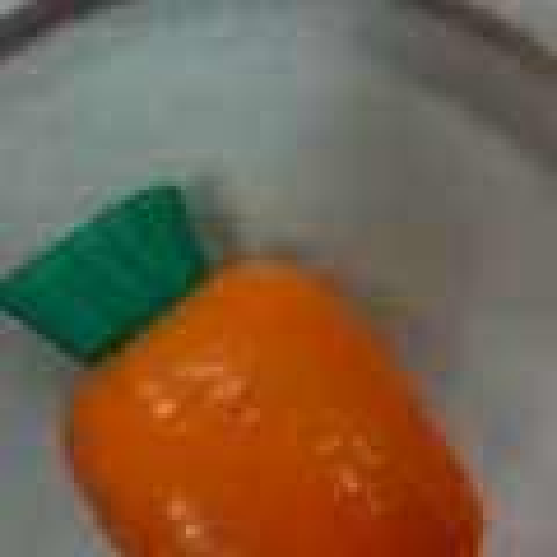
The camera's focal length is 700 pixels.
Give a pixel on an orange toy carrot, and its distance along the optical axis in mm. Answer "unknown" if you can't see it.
[266, 406], 64 mm
